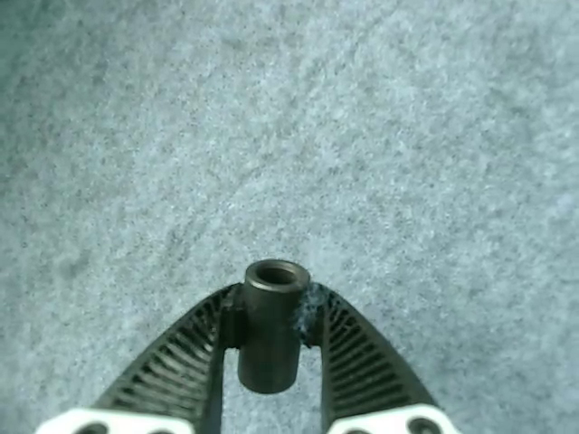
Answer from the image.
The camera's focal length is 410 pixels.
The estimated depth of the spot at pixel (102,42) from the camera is 206 mm.
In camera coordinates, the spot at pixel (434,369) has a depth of 142 mm.
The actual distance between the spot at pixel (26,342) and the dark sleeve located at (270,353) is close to 146 mm.
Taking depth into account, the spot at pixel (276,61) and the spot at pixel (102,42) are 96 mm apart.
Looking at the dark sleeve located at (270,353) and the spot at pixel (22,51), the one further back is the spot at pixel (22,51).
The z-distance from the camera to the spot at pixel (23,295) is 197 mm.
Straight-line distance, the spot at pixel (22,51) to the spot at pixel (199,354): 221 mm.
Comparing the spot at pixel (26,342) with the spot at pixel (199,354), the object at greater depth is the spot at pixel (26,342).
